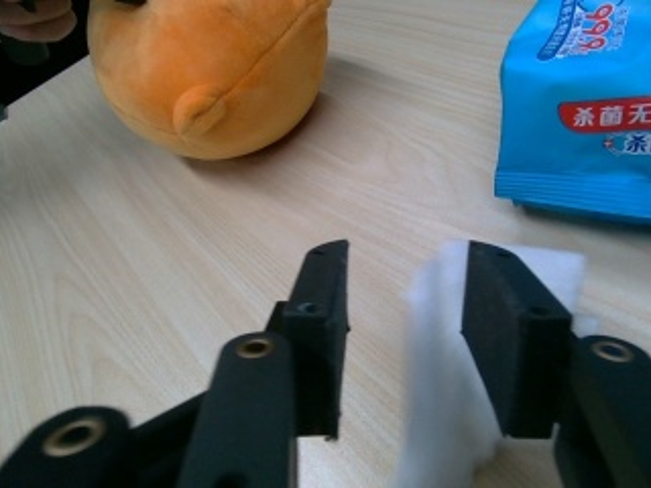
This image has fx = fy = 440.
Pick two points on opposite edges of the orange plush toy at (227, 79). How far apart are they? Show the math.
Physical size ≈ 12.3 cm
Edge pixels: (96, 79), (320, 79)
Size in pixels = 320 - 96 = 224 px
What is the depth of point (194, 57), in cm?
21.7
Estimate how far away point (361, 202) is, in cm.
22.2
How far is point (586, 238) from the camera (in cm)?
17.1
